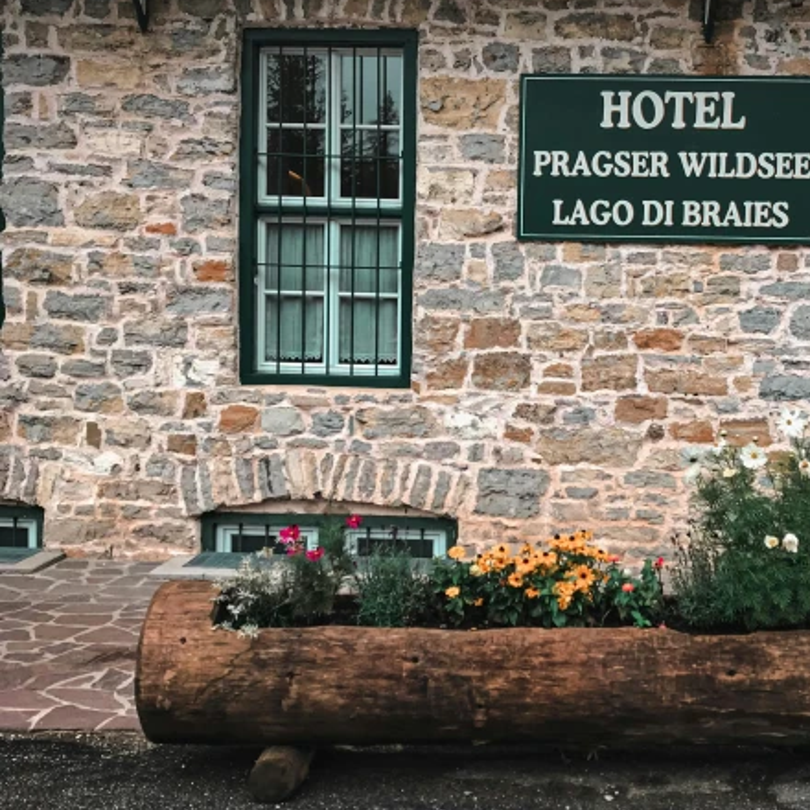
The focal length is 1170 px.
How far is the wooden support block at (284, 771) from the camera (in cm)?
407.8
